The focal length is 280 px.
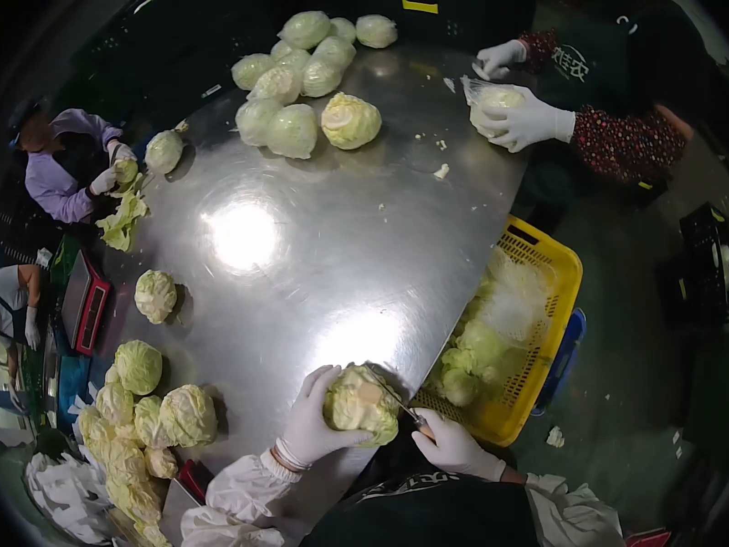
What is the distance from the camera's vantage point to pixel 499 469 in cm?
28.9

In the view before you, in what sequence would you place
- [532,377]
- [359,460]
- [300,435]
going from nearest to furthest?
1. [300,435]
2. [359,460]
3. [532,377]

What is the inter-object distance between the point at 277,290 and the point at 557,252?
80.2cm

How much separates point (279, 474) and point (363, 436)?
129 mm

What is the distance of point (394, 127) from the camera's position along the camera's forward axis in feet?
2.051

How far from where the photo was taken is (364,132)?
55.0 cm

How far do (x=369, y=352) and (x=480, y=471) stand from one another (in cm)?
27.7

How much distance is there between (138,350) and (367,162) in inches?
29.27

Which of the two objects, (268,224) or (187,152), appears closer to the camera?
(268,224)

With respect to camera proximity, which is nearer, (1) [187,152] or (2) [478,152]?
(2) [478,152]

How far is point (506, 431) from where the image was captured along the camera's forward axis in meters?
0.630

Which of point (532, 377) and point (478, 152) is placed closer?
point (478, 152)

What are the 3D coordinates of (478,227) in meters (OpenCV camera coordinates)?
(0.221, -0.090, 0.511)

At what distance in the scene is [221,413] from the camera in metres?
0.532

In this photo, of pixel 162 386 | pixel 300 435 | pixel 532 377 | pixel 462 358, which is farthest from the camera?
pixel 462 358

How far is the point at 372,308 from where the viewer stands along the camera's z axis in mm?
501

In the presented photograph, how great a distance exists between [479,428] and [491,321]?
1.080 feet

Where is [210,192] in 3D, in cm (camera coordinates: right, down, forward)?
(-44.4, -23.2, 69.4)

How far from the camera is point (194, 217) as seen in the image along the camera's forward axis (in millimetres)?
680

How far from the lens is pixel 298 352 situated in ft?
1.668

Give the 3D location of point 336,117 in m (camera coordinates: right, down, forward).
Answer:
(-0.063, -0.328, 0.525)

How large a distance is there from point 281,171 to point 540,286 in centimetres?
90.7

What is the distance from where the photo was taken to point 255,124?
0.596 metres
